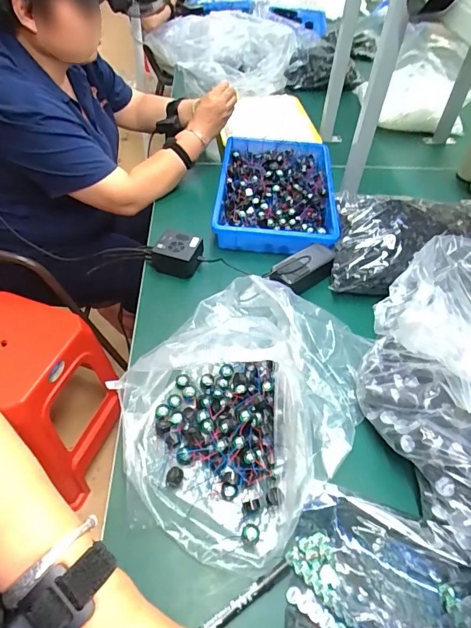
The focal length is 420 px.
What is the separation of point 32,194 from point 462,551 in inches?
39.65

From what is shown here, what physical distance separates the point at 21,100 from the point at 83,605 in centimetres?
90.0

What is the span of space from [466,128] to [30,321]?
1.37 m

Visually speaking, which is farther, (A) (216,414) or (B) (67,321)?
(B) (67,321)

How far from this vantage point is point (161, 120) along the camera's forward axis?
3.907 ft

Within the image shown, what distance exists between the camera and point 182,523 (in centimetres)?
50.2

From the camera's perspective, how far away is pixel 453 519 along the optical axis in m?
0.48

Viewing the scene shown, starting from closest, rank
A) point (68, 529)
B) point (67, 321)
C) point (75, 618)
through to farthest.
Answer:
point (75, 618) → point (68, 529) → point (67, 321)

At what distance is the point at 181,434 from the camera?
22.50 inches

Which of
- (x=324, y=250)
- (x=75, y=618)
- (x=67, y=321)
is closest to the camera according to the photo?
(x=75, y=618)

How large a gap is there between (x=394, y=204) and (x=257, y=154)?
41.3cm

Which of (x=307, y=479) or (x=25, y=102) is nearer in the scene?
(x=307, y=479)

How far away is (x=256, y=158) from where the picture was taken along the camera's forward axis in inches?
41.31

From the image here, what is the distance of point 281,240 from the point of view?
0.83 meters

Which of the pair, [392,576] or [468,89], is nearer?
[392,576]

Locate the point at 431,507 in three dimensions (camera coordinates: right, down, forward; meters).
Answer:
(0.234, 0.231, 0.502)

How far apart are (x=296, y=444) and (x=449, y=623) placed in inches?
9.30

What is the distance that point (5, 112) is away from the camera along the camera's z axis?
2.697ft

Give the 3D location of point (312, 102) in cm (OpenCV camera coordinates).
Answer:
(27.9, -76.3, 151.6)

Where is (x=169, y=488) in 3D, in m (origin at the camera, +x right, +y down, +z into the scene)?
(-0.084, 0.223, 0.536)

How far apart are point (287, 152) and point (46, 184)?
565 millimetres

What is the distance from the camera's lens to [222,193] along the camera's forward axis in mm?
929

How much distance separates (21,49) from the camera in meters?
0.86
